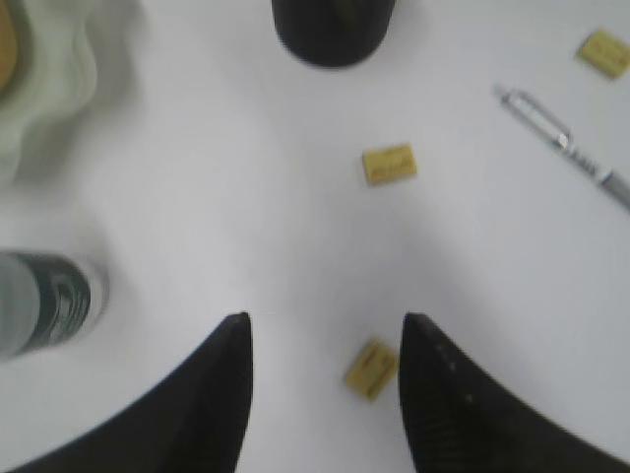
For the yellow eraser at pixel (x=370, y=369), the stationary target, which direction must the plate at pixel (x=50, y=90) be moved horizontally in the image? right
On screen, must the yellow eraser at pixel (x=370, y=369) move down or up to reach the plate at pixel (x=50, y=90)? up
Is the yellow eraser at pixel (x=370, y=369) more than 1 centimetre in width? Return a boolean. true
